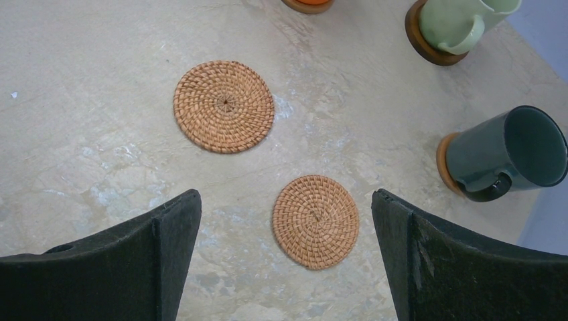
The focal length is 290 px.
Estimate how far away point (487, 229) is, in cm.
37.8
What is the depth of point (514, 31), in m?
0.490
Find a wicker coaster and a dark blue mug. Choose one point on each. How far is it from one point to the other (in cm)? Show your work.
Wicker coaster: pixel (224, 103), depth: about 31.3 cm
Dark blue mug: pixel (508, 154), depth: about 28.8 cm
Difference in the image plane: about 29.4 cm
Depth difference = 31.3 - 28.8 = 2.5 cm
Straight-line distance = sqrt(difference in the image plane^2 + depth difference^2) = sqrt(29.4^2 + 2.5^2) = 29.5 cm
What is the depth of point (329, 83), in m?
0.362
